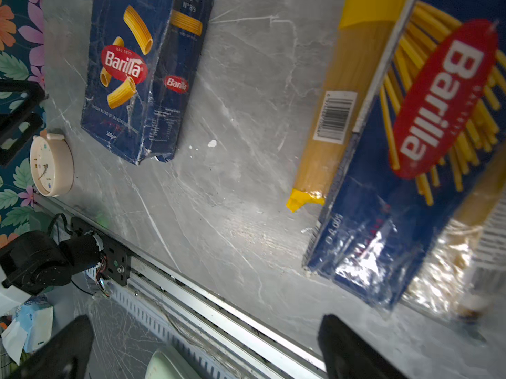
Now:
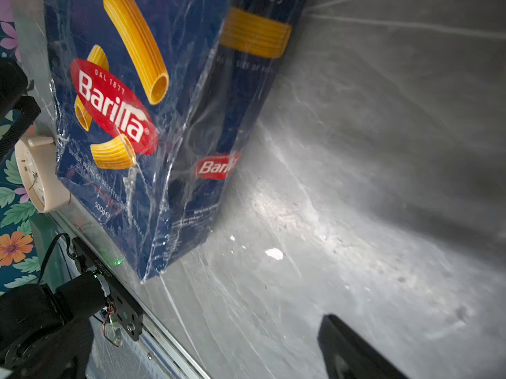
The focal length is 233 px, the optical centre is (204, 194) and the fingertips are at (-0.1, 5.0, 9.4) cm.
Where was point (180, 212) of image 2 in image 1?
[158, 104]
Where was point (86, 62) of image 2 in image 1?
[111, 46]
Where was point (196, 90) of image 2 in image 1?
[163, 36]
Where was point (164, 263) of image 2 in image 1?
[150, 142]
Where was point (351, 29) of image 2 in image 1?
[226, 24]
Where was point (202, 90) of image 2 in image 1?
[165, 35]
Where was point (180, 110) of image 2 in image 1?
[157, 48]
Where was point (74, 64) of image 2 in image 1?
[104, 49]
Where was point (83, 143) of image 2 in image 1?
[103, 96]
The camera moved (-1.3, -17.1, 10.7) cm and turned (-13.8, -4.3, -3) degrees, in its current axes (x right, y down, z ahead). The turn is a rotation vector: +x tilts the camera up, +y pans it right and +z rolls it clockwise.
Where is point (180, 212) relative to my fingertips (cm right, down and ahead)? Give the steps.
Same point in image 1: (158, 104)
Lens distortion: small
Without the rotation = (158, 104) rotated by (13.8, 4.3, 3) degrees = (178, 31)
Parallax in y = 31 - 212 = -181 px
Pixels from centre = 31 - 194 = -163 px
Depth = (focal length * move down - pixels from centre * move ahead) / parallax = (233 * (-17.1) - (-163) * 10.7) / (-181) = (-3984.3 - (-1744.1)) / (-181) = -2240.2 / (-181) = 12.4 cm
Right of the camera = (x - centre x) * depth / focal length = (180 - 204) * 12.4 / 233 = -1.3 cm
Down from the camera = (y - centre y) * depth / focal length = (212 - 194) * 12.4 / 233 = 1.0 cm
Offset = (right, down, depth) - fingertips = (-1.3, 1.0, 12.4) - (-0.1, 5.0, 9.4) = (-1.2, -4.0, 3.0) cm
Between the fingers? no
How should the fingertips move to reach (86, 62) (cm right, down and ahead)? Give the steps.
Same point in image 1: (111, 46)
Lens distortion: small, but non-square pixels can throw off triangulation
Depth by eye: about 14.0 cm
Right of the camera: about -7.2 cm
Down from the camera: about -7.5 cm
Offset = (right, down, depth) - fingertips = (-7.2, -7.5, 14.0) - (-0.1, 5.0, 9.4) = (-7.1, -12.5, 4.6) cm
Between the fingers? no
